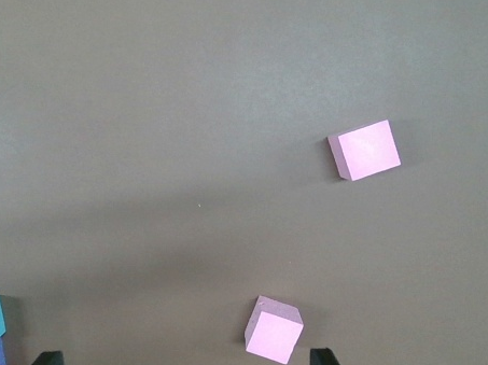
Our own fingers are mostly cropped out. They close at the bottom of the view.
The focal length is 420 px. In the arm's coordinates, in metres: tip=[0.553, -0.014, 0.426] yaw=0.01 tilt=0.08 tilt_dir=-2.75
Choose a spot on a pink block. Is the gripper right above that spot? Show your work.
Pink block: at (274, 327)
Where the gripper would land: (228, 200)
Offset right in the picture ≈ 0.061 m
Offset up in the picture ≈ -0.161 m
Picture right, in the arm's axes = (cos(yaw), sin(yaw)) = (cos(0.01), sin(0.01)) = (1.000, 0.010)
Picture up, in the arm's axes = (-sin(yaw), cos(yaw)) = (-0.010, 1.000)
Move = offset right × picture right + offset up × picture up = 0.061 × (1.000, 0.010) + (-0.161) × (-0.010, 1.000) = (0.063, -0.160) m
New position = tip + move = (0.553, -0.014) + (0.063, -0.160) = (0.616, -0.174) m
Length of the move = √(0.063² + (-0.160)²) = 0.172 m
Lined up (within 0.02 m)? 0.172 ≥ 0.02, so no
